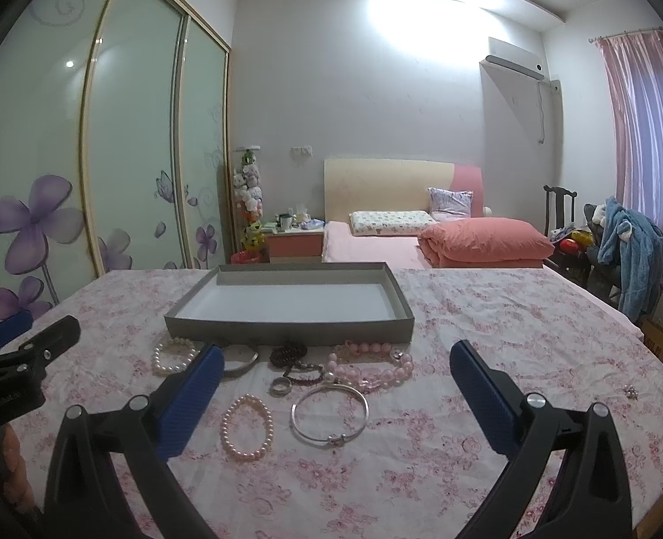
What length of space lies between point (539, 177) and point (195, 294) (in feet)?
10.748

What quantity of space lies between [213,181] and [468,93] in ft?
8.188

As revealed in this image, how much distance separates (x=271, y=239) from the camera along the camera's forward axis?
7.089ft

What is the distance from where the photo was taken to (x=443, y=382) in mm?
248

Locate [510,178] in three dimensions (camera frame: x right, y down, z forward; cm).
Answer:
(184.1, -94.3, 224.4)

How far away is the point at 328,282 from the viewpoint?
49.5 cm

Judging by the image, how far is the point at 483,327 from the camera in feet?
1.100

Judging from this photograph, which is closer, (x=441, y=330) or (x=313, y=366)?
(x=313, y=366)

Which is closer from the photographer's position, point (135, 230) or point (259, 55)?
point (135, 230)

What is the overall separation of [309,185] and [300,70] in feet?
3.705

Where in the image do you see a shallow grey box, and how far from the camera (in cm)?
[291,326], 30.9 cm

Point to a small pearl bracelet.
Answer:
(247,428)

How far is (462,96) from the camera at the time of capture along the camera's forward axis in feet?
6.565

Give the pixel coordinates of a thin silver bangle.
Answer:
(329,415)

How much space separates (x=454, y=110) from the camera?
6.751 feet

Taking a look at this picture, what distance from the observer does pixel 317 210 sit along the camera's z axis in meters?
2.407

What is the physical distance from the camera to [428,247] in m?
1.582

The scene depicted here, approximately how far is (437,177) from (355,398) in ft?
7.811

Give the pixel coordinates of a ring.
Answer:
(281,386)

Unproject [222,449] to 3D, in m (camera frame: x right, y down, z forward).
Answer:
(-0.092, 0.150, 0.177)

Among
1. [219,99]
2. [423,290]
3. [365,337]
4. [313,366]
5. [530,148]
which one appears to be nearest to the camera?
[313,366]
